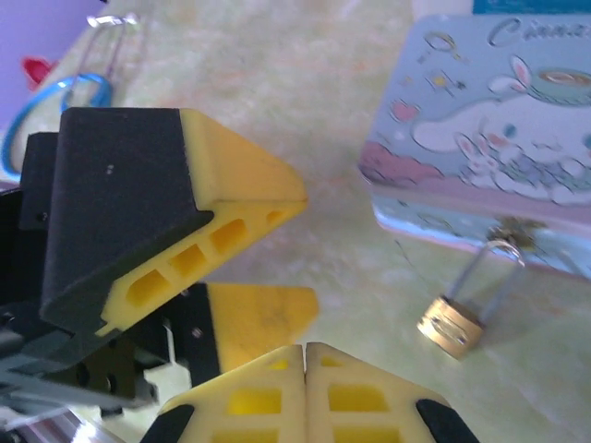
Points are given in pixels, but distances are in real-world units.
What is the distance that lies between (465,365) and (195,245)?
0.633 ft

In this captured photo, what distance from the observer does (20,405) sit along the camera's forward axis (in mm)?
92

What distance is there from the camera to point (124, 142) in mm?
88

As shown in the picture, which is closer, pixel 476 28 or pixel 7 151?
pixel 476 28

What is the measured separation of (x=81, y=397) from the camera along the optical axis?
100 mm

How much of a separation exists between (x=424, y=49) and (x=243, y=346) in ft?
0.675

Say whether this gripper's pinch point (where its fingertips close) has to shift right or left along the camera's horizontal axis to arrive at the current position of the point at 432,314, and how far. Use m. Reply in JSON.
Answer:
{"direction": "right", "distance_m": 0.079}

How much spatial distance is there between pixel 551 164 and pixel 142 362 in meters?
0.212

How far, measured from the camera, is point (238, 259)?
290 millimetres

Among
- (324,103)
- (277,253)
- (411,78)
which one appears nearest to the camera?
(411,78)

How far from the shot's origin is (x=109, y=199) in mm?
79

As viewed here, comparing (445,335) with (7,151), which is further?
(7,151)

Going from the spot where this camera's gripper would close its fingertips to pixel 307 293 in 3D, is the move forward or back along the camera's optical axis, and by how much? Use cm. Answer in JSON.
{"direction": "forward", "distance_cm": 10.4}

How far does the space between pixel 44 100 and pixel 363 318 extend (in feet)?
1.662

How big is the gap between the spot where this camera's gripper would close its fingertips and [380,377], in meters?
0.026

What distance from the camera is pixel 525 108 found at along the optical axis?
0.187 meters

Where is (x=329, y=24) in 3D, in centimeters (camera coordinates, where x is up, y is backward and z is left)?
(20.5, -37.0, -3.2)

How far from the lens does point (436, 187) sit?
0.606 ft

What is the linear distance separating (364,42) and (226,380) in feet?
1.147

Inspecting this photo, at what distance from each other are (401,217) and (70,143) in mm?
188

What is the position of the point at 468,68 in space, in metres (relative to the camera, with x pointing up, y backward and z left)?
(0.089, -0.208, -0.099)

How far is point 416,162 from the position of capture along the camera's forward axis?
194mm

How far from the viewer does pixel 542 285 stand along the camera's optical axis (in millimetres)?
218

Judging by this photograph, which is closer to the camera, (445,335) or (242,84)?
(445,335)

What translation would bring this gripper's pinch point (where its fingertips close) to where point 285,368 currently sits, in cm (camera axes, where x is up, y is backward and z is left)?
(0.5, 1.6, 0.4)

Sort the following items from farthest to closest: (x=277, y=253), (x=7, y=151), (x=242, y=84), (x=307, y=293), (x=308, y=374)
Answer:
(x=7, y=151)
(x=242, y=84)
(x=277, y=253)
(x=307, y=293)
(x=308, y=374)

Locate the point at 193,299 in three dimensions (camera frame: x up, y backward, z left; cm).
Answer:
(-4.2, -19.7, 5.7)
